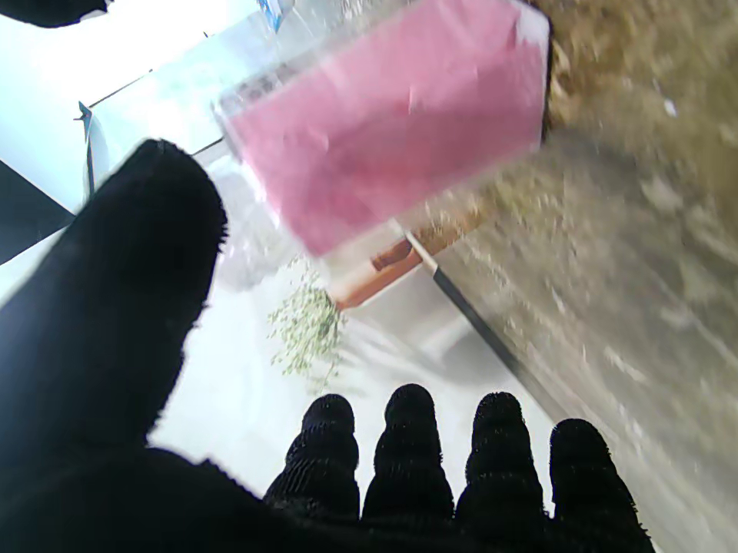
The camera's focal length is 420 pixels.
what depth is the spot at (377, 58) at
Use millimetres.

Somewhere near 134 mm.

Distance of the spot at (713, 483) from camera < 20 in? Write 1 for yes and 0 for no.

1

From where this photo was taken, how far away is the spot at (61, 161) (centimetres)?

Estimated at 299.4 cm.

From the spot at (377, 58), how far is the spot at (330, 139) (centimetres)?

Roughly 3.3 cm in a straight line.

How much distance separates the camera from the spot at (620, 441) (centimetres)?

It's about 29.4 cm away.

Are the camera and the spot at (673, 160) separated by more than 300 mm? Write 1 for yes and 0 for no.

0

